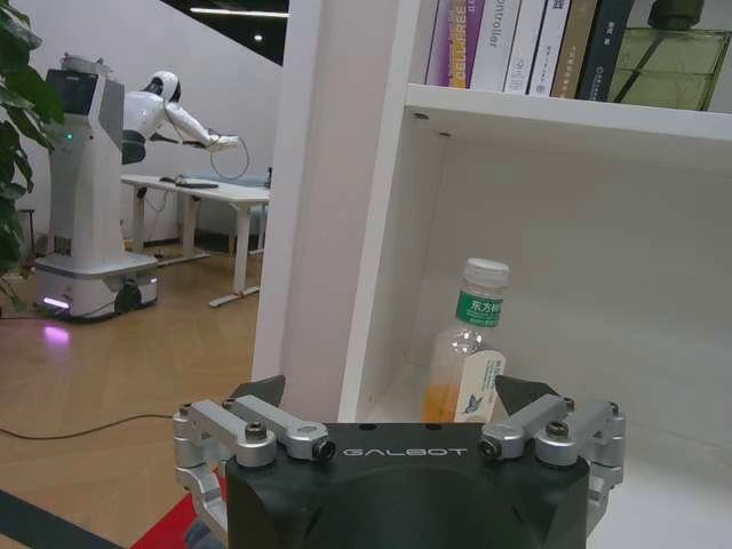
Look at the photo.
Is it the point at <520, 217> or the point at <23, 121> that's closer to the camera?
the point at <520, 217>
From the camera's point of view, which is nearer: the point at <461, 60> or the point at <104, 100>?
the point at <461, 60>
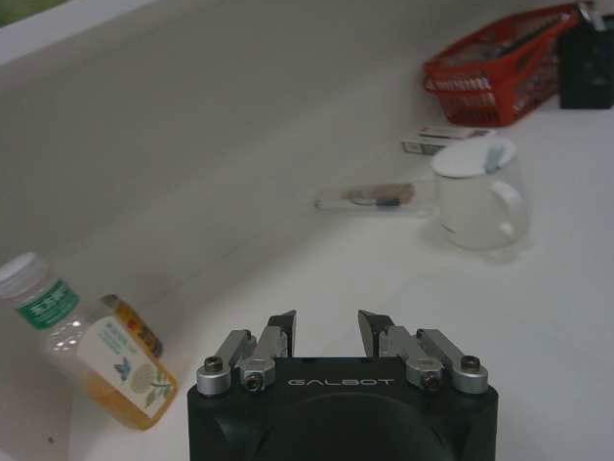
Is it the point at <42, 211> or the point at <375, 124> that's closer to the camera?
the point at <42, 211>
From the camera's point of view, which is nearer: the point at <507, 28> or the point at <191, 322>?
the point at <191, 322>
